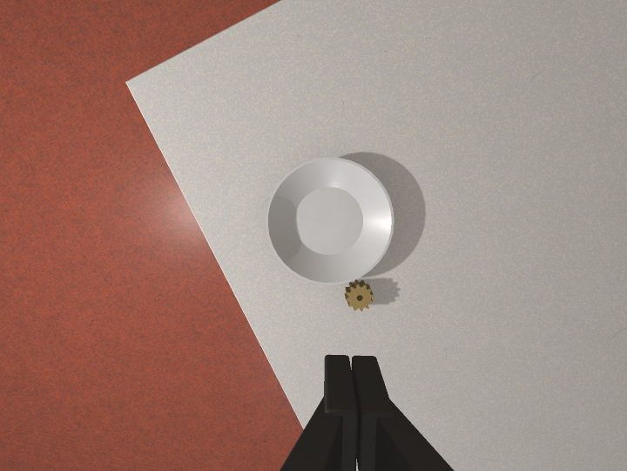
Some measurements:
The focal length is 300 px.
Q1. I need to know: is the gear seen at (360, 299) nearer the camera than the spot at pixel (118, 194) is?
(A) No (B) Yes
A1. (B) Yes

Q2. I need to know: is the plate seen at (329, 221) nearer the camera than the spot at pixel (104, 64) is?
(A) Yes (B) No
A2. (A) Yes

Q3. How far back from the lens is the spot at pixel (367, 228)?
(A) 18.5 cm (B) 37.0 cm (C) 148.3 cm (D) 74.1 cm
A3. (B) 37.0 cm

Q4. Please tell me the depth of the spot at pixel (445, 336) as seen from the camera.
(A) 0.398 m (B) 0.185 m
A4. (A) 0.398 m

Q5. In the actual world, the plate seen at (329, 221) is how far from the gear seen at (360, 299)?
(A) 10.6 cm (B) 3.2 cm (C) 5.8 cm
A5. (A) 10.6 cm

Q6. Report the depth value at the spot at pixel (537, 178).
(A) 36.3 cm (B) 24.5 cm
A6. (A) 36.3 cm

